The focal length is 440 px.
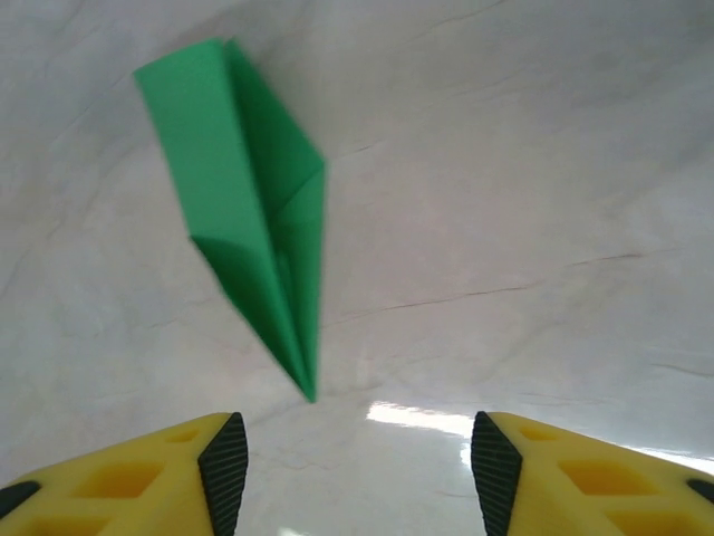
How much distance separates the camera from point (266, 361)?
26.6 centimetres

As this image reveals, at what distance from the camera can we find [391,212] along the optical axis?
0.707 feet

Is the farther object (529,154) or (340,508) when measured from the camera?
(340,508)

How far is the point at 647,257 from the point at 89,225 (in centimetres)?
35.0

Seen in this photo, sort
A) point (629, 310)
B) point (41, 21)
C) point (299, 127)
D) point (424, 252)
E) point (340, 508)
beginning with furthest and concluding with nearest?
point (41, 21) > point (340, 508) > point (299, 127) > point (424, 252) > point (629, 310)

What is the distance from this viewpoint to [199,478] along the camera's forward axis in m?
0.069

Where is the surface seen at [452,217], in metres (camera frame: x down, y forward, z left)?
(-0.024, 0.202, -0.046)

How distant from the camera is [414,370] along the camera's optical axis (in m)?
0.222

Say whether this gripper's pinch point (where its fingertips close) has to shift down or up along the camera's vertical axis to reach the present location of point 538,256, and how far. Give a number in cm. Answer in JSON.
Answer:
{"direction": "up", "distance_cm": 4.1}

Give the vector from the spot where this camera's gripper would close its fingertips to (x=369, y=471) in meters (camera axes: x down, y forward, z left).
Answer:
(0.077, 0.150, -0.009)

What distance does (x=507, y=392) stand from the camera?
0.202 m

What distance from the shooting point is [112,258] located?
31.9 centimetres

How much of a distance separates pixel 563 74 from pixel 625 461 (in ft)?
0.515

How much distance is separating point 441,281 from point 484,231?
31 mm

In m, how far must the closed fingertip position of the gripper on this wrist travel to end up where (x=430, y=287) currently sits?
0.127

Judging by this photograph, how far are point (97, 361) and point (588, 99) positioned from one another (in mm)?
370

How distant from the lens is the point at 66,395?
373 millimetres

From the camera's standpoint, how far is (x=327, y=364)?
0.245 m

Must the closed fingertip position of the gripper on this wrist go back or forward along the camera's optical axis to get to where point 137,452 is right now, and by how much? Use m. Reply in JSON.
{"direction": "back", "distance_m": 0.021}

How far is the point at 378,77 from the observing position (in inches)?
8.21

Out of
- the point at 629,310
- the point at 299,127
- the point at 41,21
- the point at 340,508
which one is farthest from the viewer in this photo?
the point at 41,21

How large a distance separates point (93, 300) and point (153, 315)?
6.8 centimetres

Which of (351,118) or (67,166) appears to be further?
(67,166)

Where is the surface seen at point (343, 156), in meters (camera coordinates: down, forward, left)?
(-0.057, 0.223, 0.004)

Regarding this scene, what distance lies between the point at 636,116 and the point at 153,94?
231 mm

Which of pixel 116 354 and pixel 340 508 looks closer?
pixel 340 508

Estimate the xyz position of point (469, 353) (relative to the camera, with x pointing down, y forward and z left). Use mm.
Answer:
(40, 208, -56)
